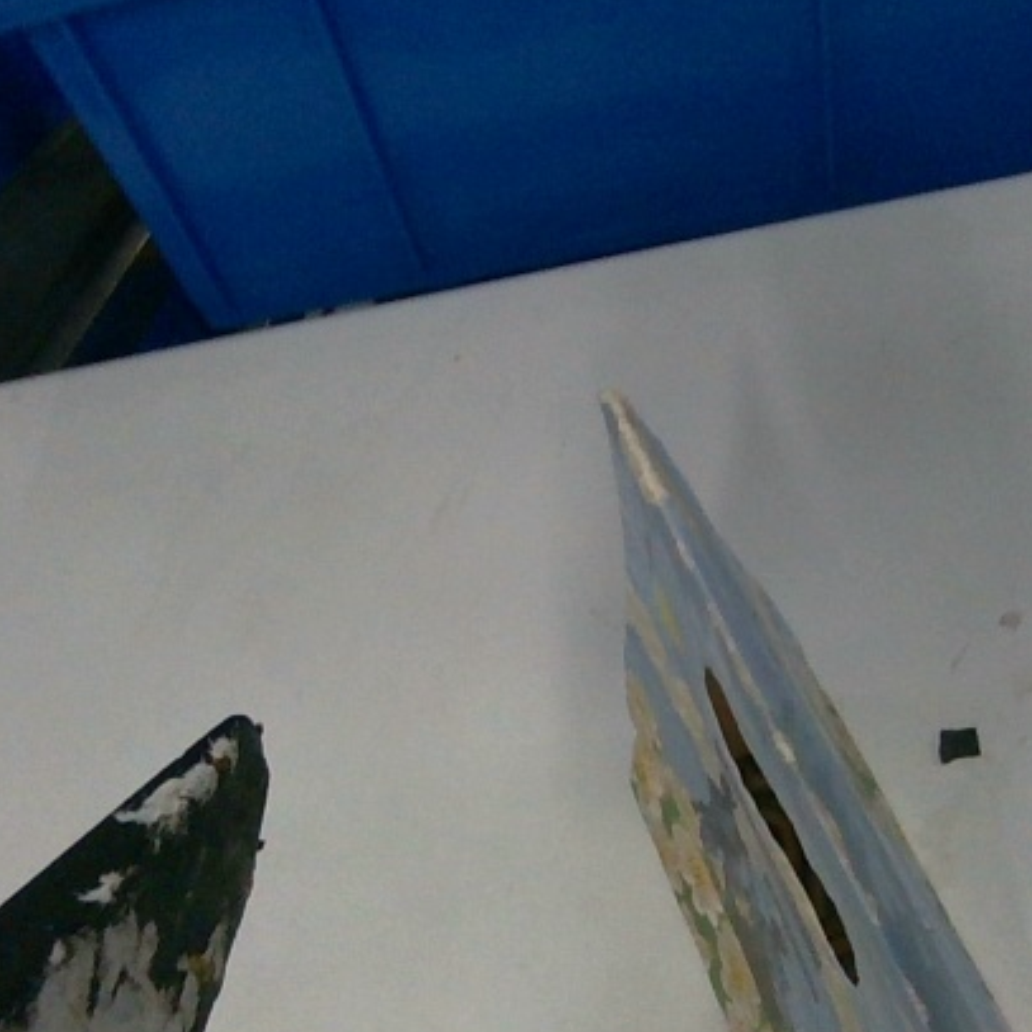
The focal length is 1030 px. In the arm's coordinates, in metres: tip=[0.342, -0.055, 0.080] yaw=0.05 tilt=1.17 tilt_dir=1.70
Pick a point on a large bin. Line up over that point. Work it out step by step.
Large bin: at (358, 90)
Where the gripper would land: (789, 988)
Gap right in the picture ≈ -0.131 m
Gap up in the picture ≈ 0.349 m
Picture right, in the arm's axes = (cos(yaw), sin(yaw)) = (cos(0.05), sin(0.05)) = (0.999, 0.050)
Picture up, in the arm's axes = (-sin(yaw), cos(yaw)) = (-0.050, 0.999)
Move = gap right * picture right + gap up * picture up = -0.131 * (0.999, 0.050) + 0.349 * (-0.050, 0.999) = (-0.148, 0.342) m
Goal = tip + move = (0.342, -0.055) + (-0.148, 0.342) = (0.194, 0.287) m
Length of the move = sqrt((-0.148)^2 + 0.342^2) = 0.373 m
Lined up already (within 0.02 m)? 0.373 >= 0.02, so no
